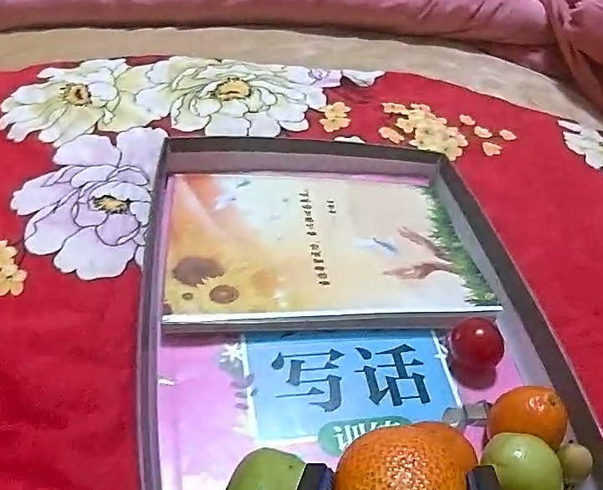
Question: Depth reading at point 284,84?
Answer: Looks like 50.4 centimetres.

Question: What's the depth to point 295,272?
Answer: Roughly 31.3 centimetres.

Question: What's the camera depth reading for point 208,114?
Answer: I'd say 44.7 centimetres.

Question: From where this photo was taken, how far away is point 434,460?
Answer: Maybe 10.3 centimetres.

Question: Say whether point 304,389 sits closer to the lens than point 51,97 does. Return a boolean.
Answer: true

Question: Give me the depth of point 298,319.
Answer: 28.0 centimetres.

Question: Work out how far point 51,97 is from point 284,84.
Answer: Best guess: 22.7 centimetres.

